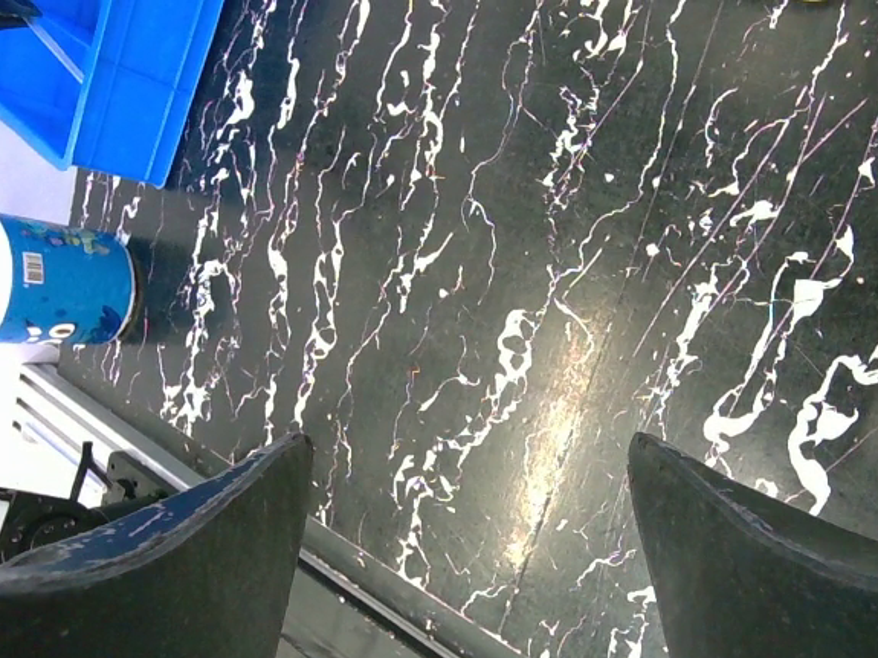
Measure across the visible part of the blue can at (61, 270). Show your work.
True size: about 10.0 cm
Edge pixels: (61, 228), (61, 342)
Size in pixels = 342 - 228 = 114 px
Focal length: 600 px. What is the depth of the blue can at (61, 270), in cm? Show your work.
Distance = focal length * true size / size in pixels = 600 * 10.0 / 114 = 52.6 cm
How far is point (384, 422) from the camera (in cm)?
41.9
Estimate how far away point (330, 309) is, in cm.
44.0
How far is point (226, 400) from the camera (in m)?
0.501
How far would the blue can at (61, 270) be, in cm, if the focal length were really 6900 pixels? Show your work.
Distance = focal length * true size / size in pixels = 6900 * 10.0 / 114 = 605.3 cm
